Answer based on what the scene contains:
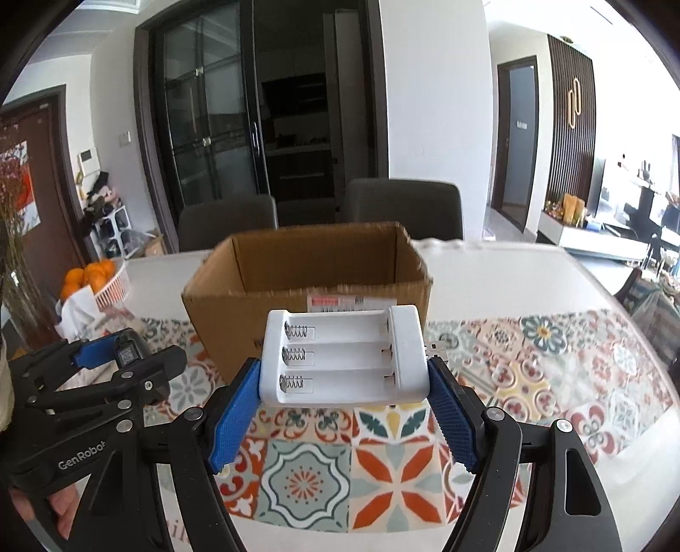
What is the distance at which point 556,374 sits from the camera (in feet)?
0.91

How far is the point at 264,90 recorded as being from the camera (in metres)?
2.56

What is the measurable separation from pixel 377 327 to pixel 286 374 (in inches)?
1.96

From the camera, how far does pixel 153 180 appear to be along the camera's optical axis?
133.1 centimetres

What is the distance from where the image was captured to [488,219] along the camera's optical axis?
112.60 inches

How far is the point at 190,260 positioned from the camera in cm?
64.8

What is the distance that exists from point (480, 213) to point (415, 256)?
146.6 cm

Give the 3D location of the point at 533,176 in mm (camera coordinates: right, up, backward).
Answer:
(2046, 1252, -2079)

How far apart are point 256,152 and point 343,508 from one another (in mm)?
1642

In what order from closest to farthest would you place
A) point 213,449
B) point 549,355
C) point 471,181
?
point 213,449 < point 549,355 < point 471,181

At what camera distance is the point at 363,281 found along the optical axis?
0.38 metres

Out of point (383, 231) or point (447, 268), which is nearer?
point (383, 231)

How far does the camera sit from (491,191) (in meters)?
3.10

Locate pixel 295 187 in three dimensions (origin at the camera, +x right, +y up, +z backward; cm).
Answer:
(-64.9, 139.9, -326.6)

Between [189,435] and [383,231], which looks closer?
[189,435]

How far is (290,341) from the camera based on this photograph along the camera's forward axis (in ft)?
0.41

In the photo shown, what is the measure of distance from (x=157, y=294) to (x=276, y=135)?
3.28m
